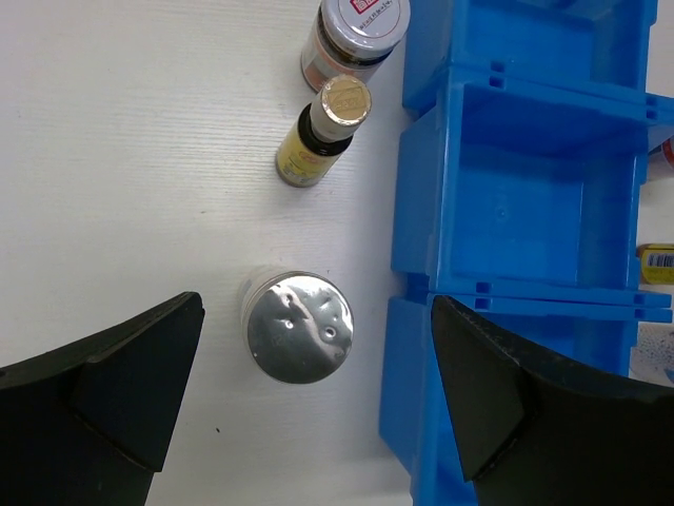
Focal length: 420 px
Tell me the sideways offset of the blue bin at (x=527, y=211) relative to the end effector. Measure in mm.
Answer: My estimate is 202 millimetres to the right.
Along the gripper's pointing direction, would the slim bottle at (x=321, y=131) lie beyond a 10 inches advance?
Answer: no
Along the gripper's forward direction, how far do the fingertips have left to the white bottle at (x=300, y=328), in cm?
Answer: About 2.2 centimetres along the axis.
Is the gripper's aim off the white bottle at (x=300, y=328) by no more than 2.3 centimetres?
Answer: no
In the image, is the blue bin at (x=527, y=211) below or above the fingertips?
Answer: In the image, the blue bin at (x=527, y=211) is above the fingertips.
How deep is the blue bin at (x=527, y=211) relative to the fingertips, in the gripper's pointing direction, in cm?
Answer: 21.6 centimetres from the fingertips.
